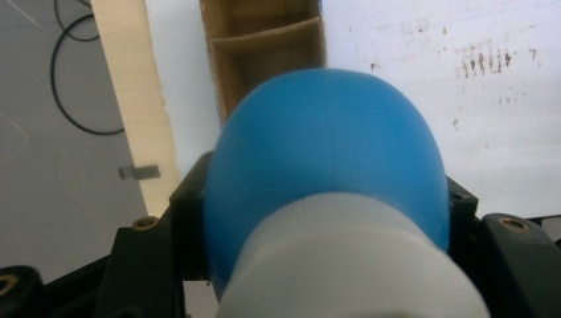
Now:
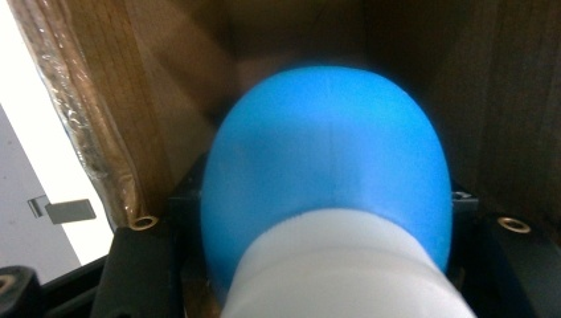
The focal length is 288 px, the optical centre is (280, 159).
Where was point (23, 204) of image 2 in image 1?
[118, 168]
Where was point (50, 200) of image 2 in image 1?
[136, 165]
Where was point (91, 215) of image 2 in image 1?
[159, 174]
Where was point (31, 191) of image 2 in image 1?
[124, 160]
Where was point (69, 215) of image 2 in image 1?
[145, 174]
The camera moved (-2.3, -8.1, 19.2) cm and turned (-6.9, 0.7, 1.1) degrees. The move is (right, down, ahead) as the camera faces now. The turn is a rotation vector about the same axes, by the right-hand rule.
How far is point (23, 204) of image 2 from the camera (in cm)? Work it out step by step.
Same point in image 1: (118, 168)
Lens distortion: small
Corrected for the turn = (118, 168) rotated by (6.9, -0.7, -1.1) degrees = (113, 136)
Shift in x = 113 - 23 = 90 px
Pixels from centre = 113 - 280 = -167 px
Depth = (focal length * move right - pixels from centre * move ahead) / shift = (288 * (-2.3) - (-167) * 19.2) / 90 = (-662.4 - (-3206.4)) / 90 = 2544 / 90 = 28.3 cm
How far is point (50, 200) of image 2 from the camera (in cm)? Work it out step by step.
Same point in image 1: (136, 165)
Lens distortion: small
Corrected for the turn = (136, 165) rotated by (6.9, -0.7, -1.1) degrees = (131, 133)
Shift in x = 131 - 50 = 81 px
Pixels from centre = 131 - 280 = -149 px
Depth = (focal length * move right - pixels from centre * move ahead) / shift = (288 * (-2.3) - (-149) * 19.2) / 81 = (-662.4 - (-2860.8)) / 81 = 2198.4 / 81 = 27.1 cm
